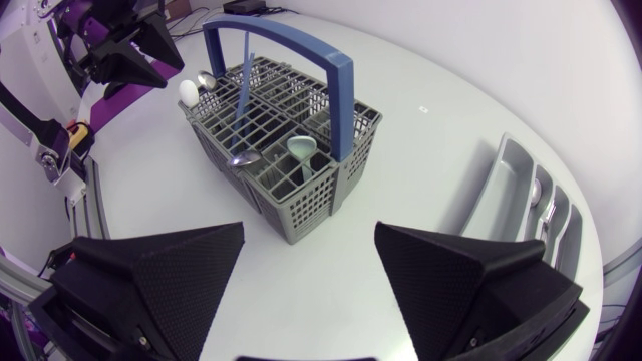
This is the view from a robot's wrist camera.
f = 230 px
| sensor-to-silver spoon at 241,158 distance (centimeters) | 18.3 |
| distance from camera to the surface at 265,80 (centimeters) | 27.5 |
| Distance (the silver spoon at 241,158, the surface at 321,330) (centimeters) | 20.2 |
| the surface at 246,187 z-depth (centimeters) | 23.6 |
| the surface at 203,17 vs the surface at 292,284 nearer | surface at 292,284 |
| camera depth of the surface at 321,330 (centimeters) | 20.8 |
